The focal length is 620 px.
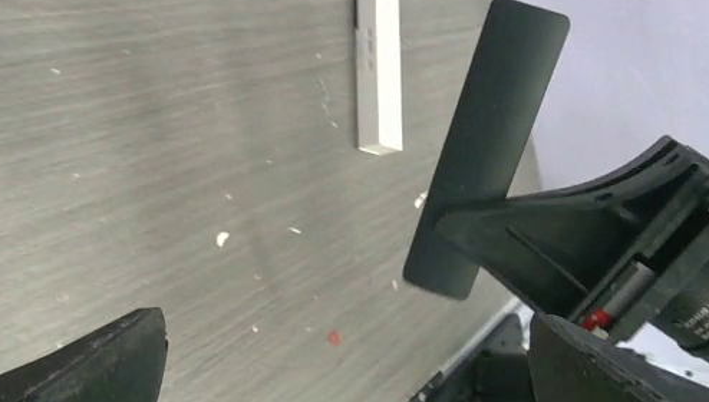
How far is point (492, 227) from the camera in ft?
0.995

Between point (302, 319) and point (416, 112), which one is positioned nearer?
point (302, 319)

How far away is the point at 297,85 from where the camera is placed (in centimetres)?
45.7

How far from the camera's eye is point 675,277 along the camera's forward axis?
0.863 ft

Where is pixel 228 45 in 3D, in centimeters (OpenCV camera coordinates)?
(-8.2, -10.0, 40.9)

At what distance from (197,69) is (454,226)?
0.623ft

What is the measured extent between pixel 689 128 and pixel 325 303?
1.645 ft

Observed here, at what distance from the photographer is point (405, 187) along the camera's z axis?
1.804ft

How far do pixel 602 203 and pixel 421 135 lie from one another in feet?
1.011

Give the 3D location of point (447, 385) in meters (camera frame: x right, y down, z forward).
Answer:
(0.084, 0.168, 0.552)

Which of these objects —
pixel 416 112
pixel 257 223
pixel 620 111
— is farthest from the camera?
pixel 620 111

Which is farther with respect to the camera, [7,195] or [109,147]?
[109,147]

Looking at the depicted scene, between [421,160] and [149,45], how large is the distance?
0.927ft

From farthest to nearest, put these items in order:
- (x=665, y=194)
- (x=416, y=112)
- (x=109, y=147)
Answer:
1. (x=416, y=112)
2. (x=109, y=147)
3. (x=665, y=194)

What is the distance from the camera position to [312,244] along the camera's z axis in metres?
0.448

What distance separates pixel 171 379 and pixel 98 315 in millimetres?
58

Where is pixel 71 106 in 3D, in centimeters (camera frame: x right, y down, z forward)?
(-14.5, -4.8, 32.1)

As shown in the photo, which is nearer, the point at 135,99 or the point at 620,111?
the point at 135,99

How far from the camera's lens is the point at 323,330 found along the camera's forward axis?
1.464ft

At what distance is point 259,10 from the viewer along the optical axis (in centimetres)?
43.5

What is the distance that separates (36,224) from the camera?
0.298 metres

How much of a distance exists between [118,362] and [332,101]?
0.385 m

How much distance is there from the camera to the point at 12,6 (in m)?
0.304
